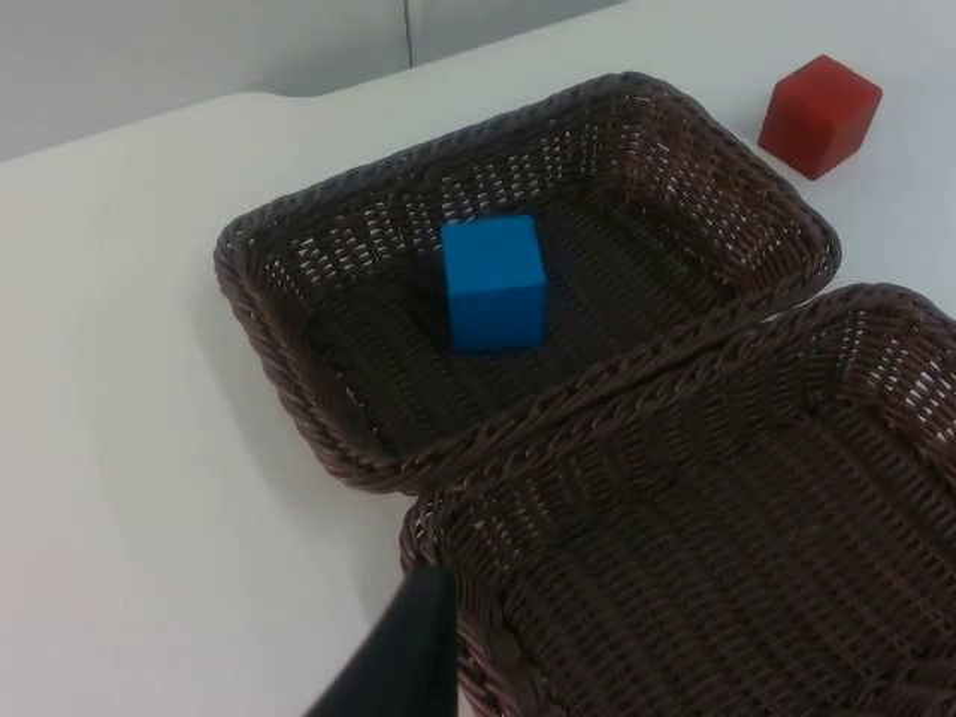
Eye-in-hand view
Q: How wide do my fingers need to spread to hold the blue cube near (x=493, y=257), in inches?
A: From the image, the width of the blue cube near (x=493, y=257) is estimated at 2.0 in.
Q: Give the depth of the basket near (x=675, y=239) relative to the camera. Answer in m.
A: The basket near (x=675, y=239) has a depth from the camera of 0.551 m.
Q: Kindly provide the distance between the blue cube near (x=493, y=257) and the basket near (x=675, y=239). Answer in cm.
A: The direct distance between the blue cube near (x=493, y=257) and the basket near (x=675, y=239) works out to 13.7 cm.
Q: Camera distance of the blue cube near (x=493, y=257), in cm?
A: The blue cube near (x=493, y=257) appears at a camera distance of 47.1 cm.
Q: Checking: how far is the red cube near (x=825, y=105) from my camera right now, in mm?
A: The red cube near (x=825, y=105) appears at a camera distance of 572 mm.
